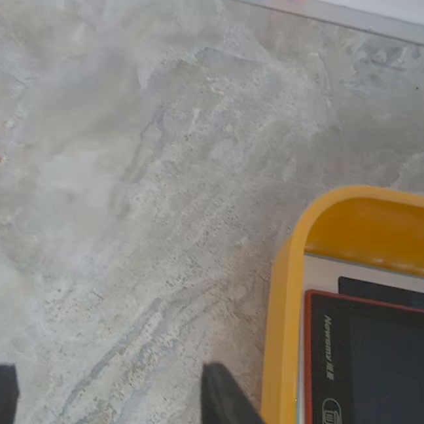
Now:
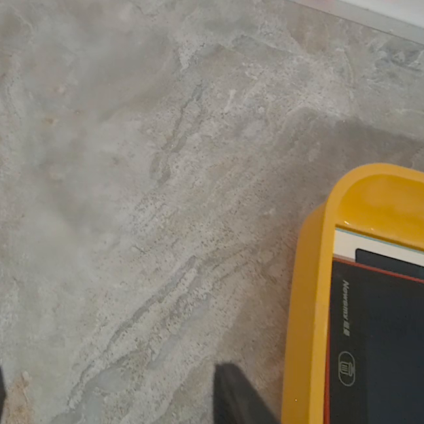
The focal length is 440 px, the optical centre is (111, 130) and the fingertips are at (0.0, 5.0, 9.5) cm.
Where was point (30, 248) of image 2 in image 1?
out of view
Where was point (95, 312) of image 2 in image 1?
[50, 370]
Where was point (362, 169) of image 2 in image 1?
[334, 193]
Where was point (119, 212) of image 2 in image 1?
[74, 254]
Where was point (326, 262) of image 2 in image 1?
[296, 300]
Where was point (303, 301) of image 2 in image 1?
[275, 348]
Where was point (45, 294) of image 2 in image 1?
out of view
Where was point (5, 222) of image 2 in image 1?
out of view
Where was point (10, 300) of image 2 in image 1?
out of view
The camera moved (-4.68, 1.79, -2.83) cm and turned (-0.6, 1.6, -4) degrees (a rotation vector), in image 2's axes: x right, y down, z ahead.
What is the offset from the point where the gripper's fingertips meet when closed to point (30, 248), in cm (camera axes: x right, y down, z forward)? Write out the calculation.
Same point in image 1: out of view, so can't triangulate
Depth ≈ 32.5 cm
Right of the camera ≈ -6.0 cm
Down from the camera ≈ 8.2 cm
Offset = (right, down, depth) - fingertips = (-6.0, 8.2, 32.5) - (0.0, 5.0, 9.5) = (-6.0, 3.2, 23.0) cm
Is that point where the fingertips would close? no
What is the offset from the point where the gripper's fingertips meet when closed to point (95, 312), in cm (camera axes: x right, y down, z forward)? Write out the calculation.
Same point in image 1: (50, 370)
Lens distortion: small
With the camera's turn undone = (50, 370) rotated by (0.6, -1.6, 4) degrees = (21, 360)
Disparity in x = 21 - 95 = -74 px
Pixels from centre = 21 - 111 = -90 px
Depth = (focal length * move right - pixels from centre * move ahead) / disparity = (440 * (-4.68) - (-90) * (-2.83)) / (-74) = (-2059.2 - 254.7) / (-74) = -2313.9 / (-74) = 31.3 cm
Right of the camera ≈ -1.1 cm
Down from the camera ≈ 12.2 cm
Offset = (right, down, depth) - fingertips = (-1.1, 12.2, 31.3) - (0.0, 5.0, 9.5) = (-1.1, 7.2, 21.8) cm
Is that point where the fingertips would close? no
